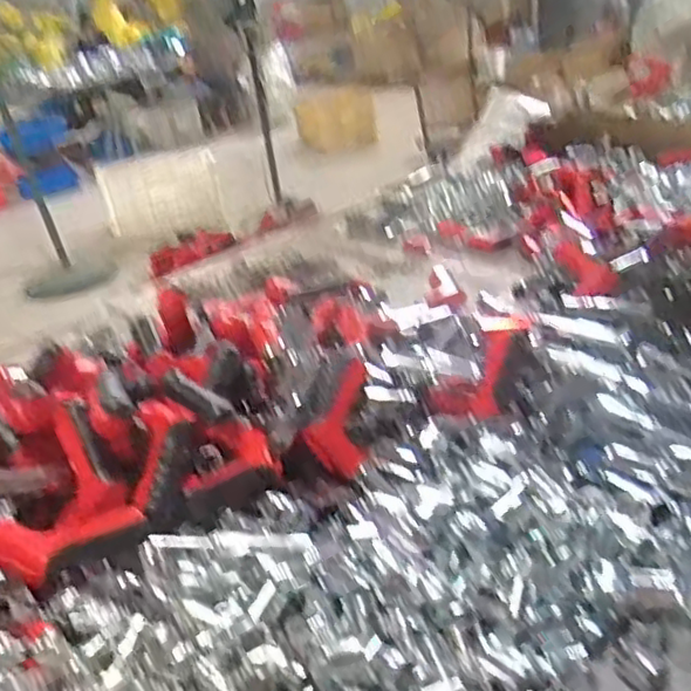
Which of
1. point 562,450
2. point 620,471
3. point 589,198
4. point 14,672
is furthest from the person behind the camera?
point 589,198

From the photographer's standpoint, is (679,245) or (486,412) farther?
(679,245)

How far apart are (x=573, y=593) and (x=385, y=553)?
159 millimetres

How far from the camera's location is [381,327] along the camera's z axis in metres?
1.008

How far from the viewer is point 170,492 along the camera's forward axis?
0.696m

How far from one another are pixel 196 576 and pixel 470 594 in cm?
23.9

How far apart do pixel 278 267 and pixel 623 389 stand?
2.401ft

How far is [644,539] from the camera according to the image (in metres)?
0.628

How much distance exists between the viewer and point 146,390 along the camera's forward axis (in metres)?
0.778

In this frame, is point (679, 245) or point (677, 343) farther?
point (679, 245)

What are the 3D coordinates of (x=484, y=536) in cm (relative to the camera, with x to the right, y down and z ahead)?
(12.2, 16.8, 63.1)

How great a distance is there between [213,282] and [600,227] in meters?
0.768

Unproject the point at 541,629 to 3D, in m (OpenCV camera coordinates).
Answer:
(0.159, 0.230, 0.583)

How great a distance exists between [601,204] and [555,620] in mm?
1114

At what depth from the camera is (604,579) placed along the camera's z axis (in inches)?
23.59

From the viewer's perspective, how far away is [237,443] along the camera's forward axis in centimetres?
79.7

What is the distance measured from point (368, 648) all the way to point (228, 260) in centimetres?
103.1

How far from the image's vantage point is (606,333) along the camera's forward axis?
0.916 metres

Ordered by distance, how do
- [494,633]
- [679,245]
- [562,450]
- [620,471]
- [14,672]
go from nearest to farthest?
[14,672] → [494,633] → [620,471] → [562,450] → [679,245]

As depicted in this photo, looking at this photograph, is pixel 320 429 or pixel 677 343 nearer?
pixel 320 429

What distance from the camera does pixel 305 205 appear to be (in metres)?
2.519

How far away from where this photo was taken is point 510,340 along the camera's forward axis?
34.58 inches

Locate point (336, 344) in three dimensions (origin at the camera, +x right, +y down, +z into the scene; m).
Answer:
(-0.012, -0.001, 0.961)
